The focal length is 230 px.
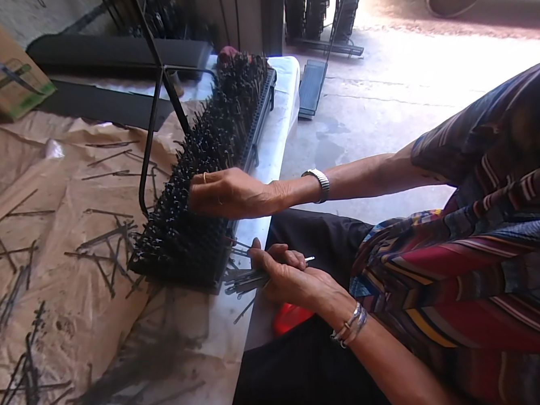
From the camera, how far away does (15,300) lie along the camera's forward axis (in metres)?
0.417

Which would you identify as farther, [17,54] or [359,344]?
[17,54]

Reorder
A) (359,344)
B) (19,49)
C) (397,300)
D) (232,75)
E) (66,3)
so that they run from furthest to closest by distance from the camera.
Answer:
(66,3) > (19,49) > (232,75) > (397,300) > (359,344)

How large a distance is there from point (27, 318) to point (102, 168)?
0.346 metres

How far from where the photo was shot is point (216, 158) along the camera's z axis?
0.424 m

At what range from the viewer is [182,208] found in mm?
367

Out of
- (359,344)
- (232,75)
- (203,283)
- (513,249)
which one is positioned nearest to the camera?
(513,249)

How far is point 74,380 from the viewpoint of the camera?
1.168 ft

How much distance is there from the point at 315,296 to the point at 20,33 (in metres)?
1.455

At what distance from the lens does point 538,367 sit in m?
0.175

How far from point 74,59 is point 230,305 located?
0.984 metres

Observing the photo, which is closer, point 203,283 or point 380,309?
point 380,309

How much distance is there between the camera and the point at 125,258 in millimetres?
460

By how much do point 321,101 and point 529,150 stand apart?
1.729m

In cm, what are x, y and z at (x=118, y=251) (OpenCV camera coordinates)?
(-31.1, 10.0, 46.6)

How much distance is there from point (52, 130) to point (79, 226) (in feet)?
1.243

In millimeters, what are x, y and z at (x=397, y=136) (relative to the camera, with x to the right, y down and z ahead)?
(873, -457, 1565)

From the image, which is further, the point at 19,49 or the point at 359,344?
the point at 19,49

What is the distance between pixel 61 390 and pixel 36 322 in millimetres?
133

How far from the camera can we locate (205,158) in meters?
0.425

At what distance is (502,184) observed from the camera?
0.224 metres

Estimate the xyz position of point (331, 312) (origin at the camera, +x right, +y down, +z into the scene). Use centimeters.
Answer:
(7.5, 13.5, 27.9)

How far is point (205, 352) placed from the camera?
376 mm
